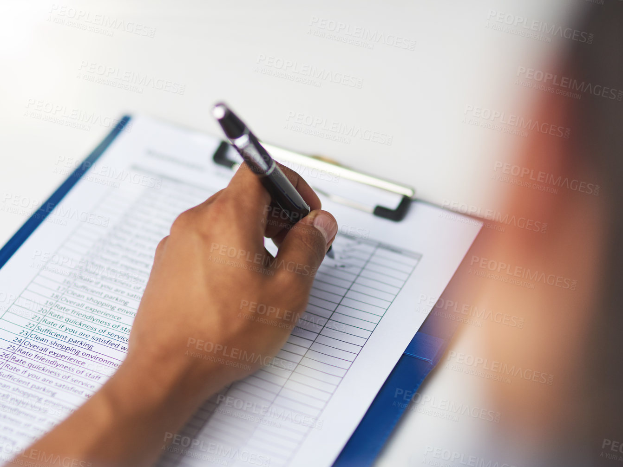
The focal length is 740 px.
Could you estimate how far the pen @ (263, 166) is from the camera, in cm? 38.8 cm
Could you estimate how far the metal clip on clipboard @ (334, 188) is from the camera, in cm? 48.6 cm
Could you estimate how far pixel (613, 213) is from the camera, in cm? 46.4 cm
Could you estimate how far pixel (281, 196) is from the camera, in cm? 40.7 cm
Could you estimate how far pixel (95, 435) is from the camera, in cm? 36.4 cm
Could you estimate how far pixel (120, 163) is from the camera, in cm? 50.2 cm
